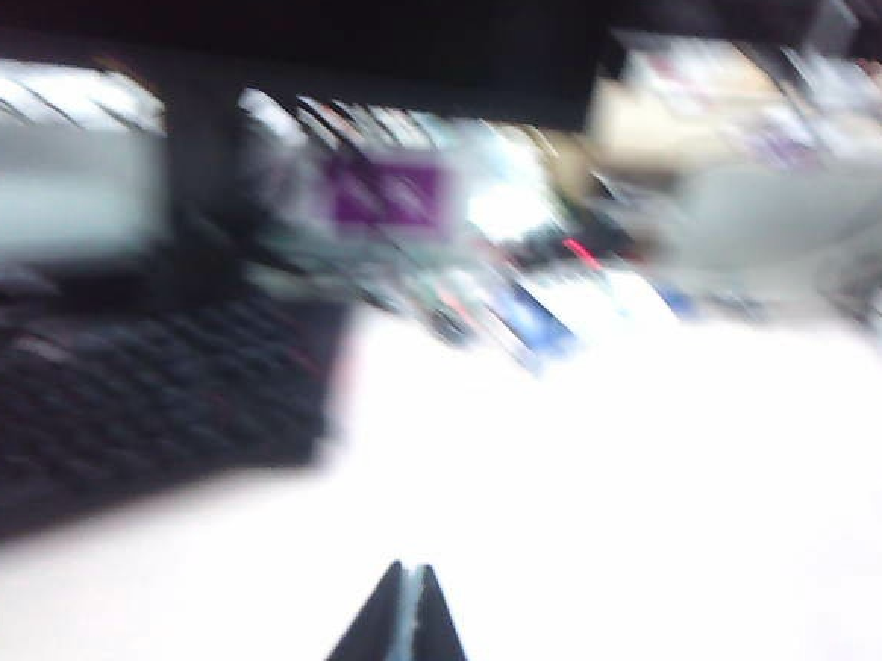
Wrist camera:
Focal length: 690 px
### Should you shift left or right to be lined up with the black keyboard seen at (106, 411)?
Left

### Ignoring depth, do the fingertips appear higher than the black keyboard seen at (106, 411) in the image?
No

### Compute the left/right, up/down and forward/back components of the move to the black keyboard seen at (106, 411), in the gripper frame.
Left by 24.1 centimeters, then down by 21.0 centimeters, then forward by 30.0 centimeters

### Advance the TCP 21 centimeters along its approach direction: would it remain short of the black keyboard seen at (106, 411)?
Yes

